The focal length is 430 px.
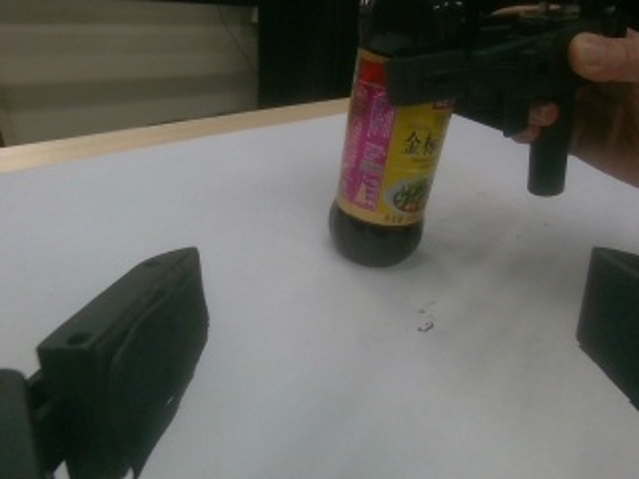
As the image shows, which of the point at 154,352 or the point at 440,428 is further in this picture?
the point at 440,428

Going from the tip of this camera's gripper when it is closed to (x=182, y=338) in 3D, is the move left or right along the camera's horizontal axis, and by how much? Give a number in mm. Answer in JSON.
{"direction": "left", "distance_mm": 43}

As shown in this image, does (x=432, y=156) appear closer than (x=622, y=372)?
No

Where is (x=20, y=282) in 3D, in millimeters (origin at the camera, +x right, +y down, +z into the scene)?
(-161, 23, 243)

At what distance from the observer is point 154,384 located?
0.072m

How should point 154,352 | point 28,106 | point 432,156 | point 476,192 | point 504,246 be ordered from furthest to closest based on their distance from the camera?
point 28,106, point 476,192, point 504,246, point 432,156, point 154,352

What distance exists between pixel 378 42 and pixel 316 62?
1270 millimetres

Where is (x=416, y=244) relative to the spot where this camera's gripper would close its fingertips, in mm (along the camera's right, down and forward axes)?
(49, -3, 180)

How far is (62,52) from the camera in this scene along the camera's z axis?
135.1 cm

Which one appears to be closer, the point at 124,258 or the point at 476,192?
the point at 124,258

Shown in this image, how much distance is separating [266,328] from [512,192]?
312 millimetres

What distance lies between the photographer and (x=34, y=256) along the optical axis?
262 mm

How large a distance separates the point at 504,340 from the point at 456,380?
0.163 ft

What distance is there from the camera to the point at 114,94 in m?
1.517

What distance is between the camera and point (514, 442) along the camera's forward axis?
7.50 inches

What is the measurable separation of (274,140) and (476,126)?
1.041 feet

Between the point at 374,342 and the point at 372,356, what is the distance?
0.011 meters

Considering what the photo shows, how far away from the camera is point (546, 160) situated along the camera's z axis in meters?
0.270

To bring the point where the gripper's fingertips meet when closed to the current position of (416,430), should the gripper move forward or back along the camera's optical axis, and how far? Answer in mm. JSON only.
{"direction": "forward", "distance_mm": 79}

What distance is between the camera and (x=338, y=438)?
184 mm

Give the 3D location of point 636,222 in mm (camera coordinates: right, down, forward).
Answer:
(313, -17, 406)

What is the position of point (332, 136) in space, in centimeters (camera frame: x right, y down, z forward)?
(1.6, -11.8, 49.6)

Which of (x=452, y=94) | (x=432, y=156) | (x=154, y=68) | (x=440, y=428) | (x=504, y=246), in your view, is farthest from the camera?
(x=154, y=68)

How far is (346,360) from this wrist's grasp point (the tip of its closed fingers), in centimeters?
12.3

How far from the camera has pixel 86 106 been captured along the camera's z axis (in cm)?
147.1

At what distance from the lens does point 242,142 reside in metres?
0.449

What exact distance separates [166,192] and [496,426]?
277 millimetres
